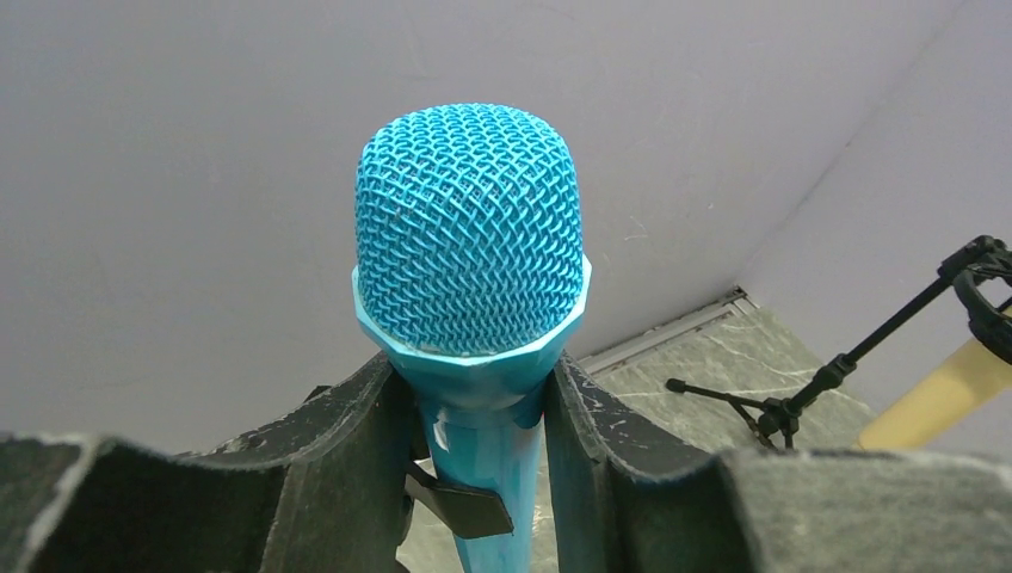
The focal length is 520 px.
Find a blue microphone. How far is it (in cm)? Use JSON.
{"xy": [473, 271], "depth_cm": 8.7}
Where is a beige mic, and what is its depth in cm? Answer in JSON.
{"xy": [972, 376], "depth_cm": 33.3}
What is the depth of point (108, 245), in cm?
23.0
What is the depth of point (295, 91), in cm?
22.4
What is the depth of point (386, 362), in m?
0.12
